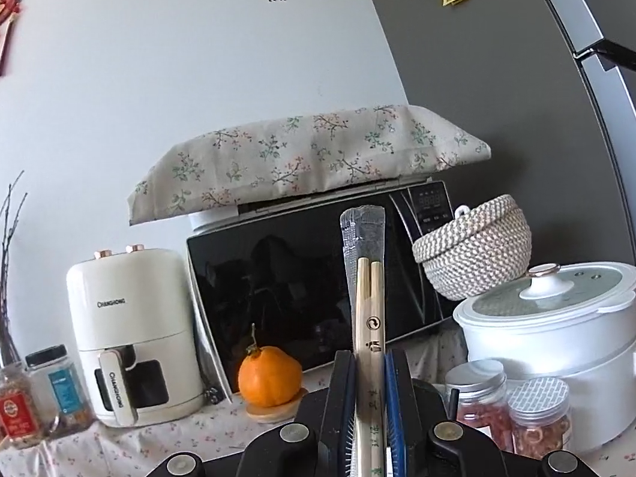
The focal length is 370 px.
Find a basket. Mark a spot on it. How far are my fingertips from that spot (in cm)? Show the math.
Where the fingertips would meet: pixel (376, 369), depth ≈ 12.9 cm
Basket: pixel (477, 252), depth ≈ 44.9 cm
Forward = object depth − fingertip depth = 44.9 − 12.9 = 32.0 cm
Right of the fingertips ≈ 13.0 cm
Down from the fingertips ≈ -5.5 cm
Total distance = √(forward² + right² + down²) = √(32.0² + 13.0² + (-5.5)²) = 35.0 cm
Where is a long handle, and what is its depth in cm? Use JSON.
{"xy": [111, 363], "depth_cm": 42.7}
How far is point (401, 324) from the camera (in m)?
0.615
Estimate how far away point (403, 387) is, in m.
0.098
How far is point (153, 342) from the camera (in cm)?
51.0
